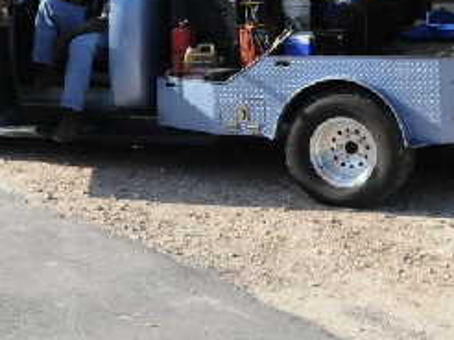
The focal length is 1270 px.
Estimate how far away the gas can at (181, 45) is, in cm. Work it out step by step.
Edges: (181, 20), (181, 75)
Real size ≈ 38.4 cm
Apparent size = 75 - 20 = 55 px
Distance = focal length × real size / apparent size = 1270 × 38.4 / 55 = 886.7 cm
